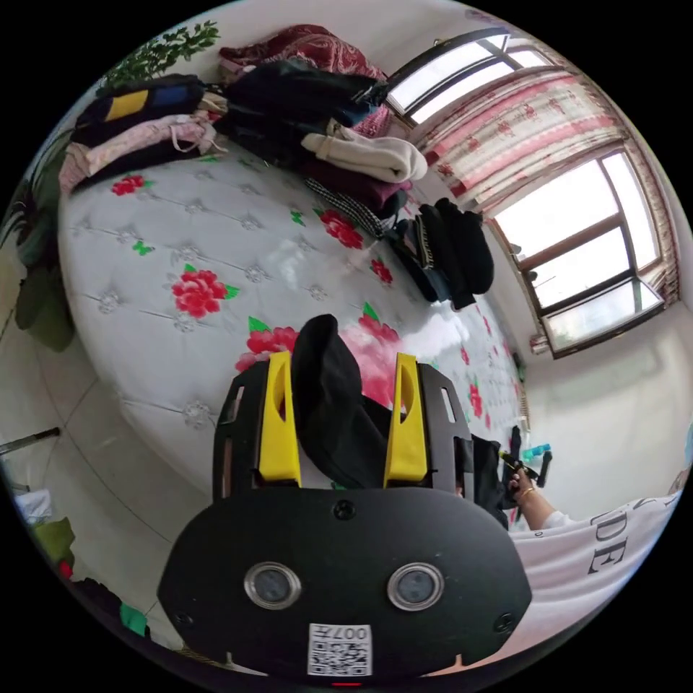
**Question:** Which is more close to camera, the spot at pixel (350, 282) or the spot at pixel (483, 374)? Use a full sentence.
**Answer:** Between the spot at pixel (483, 374) and the spot at pixel (350, 282), the nearer to the camera turns out to be the spot at pixel (350, 282).

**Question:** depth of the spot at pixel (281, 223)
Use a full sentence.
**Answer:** The range from the camera to the spot at pixel (281, 223) is 33.0 centimeters.

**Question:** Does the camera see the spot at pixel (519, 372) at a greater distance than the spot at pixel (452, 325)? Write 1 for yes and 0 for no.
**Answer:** 1

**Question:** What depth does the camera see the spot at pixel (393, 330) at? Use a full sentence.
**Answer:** The camera sees the spot at pixel (393, 330) at a depth of 42.5 centimeters.

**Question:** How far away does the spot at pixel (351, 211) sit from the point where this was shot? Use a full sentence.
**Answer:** The spot at pixel (351, 211) is at a depth of 46.5 centimeters.

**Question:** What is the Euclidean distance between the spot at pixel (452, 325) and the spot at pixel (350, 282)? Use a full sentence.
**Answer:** A straight line from the spot at pixel (452, 325) to the spot at pixel (350, 282) would be 46.2 centimeters long.

